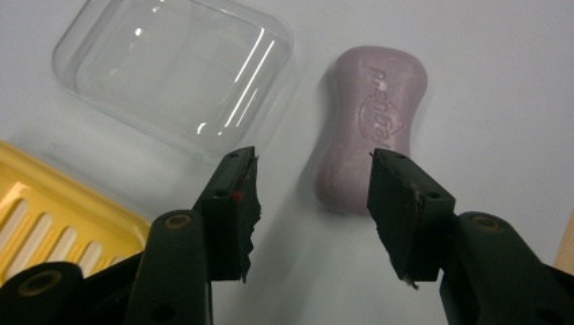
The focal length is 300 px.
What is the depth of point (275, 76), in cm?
18.4
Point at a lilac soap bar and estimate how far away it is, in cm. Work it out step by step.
Pixel: (379, 73)
Edge pixels: (356, 213), (386, 48)
Span in pixels = √((386 − 356)² + (213 − 48)²) = 168 px
Real span ≈ 8.7 cm
Distance = focal length × real span / span in pixels = 300 × 8.7 / 168 = 15.5 cm
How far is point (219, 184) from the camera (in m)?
0.079
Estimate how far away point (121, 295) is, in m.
0.061
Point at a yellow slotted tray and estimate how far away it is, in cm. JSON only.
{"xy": [62, 224], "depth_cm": 16.3}
